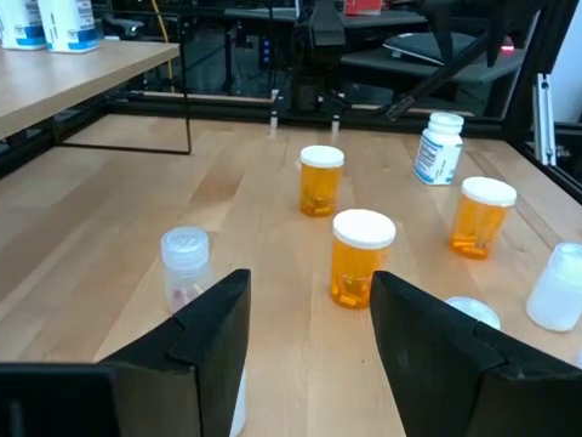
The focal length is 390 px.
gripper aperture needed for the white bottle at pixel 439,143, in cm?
4.9cm

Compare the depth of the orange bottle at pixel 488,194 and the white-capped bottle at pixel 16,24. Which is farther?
the white-capped bottle

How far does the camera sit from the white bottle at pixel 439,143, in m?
0.487m

